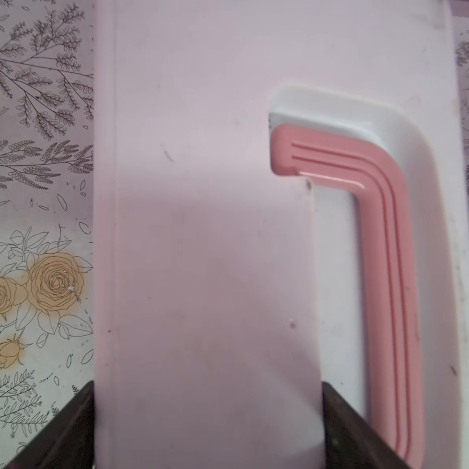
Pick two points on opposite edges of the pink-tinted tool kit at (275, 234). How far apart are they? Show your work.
Real size ≈ 13.3 cm
Endpoints: (94, 234), (468, 234)
Apparent size = 468 − 94 = 374 px
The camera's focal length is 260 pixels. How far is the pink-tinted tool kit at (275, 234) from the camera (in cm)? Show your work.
Distance from the camera = focal length × real size ÷ apparent size = 260 × 13.3 ÷ 374 = 9.2 cm
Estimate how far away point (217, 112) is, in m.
0.086
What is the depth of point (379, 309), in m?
0.102
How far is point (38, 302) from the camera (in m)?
0.196
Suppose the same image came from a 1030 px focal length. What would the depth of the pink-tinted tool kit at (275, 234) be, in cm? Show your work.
Distance from the camera = focal length × real size ÷ apparent size = 1030 × 13.3 ÷ 374 = 36.6 cm
